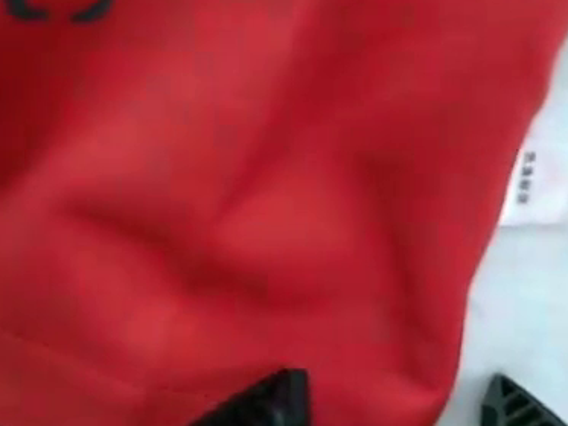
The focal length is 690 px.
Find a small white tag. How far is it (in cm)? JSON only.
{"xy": [556, 166], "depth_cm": 10.6}
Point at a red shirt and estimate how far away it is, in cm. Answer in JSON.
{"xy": [169, 165], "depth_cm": 11.6}
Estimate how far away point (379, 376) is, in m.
0.122
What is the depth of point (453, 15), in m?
0.103
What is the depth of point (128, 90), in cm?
11.3
